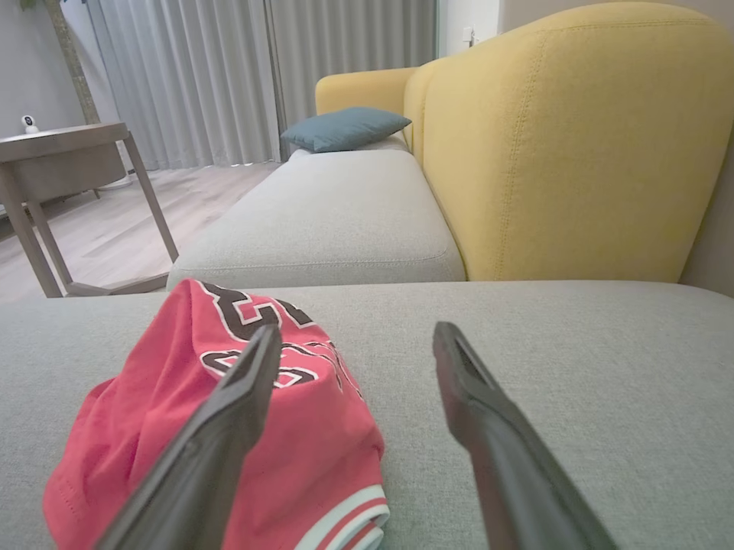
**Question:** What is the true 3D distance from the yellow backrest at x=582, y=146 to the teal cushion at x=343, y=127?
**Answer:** About 133.7cm, straight-line.

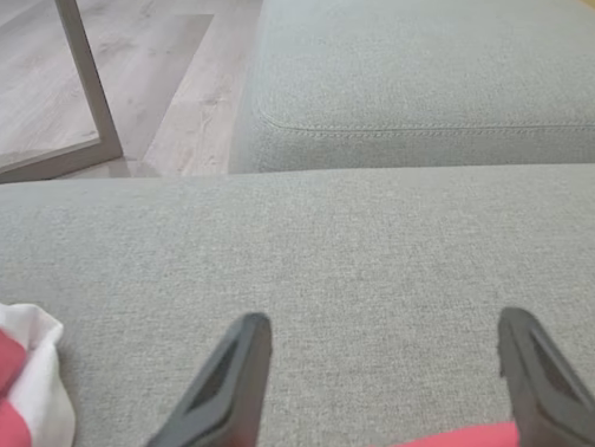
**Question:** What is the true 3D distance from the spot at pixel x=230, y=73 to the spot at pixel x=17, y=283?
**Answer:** About 150.3cm, straight-line.

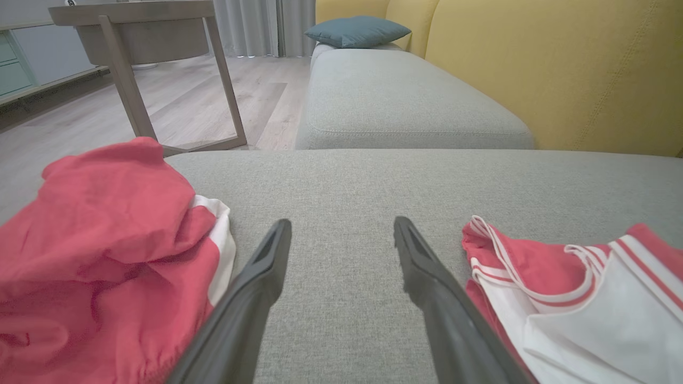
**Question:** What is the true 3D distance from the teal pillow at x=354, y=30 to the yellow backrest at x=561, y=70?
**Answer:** About 118.3cm, straight-line.

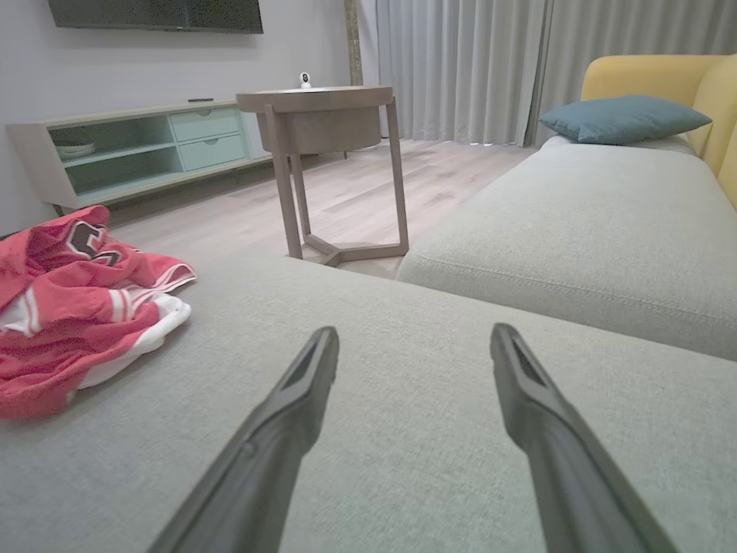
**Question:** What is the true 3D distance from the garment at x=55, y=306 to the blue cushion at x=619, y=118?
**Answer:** About 165.2cm, straight-line.

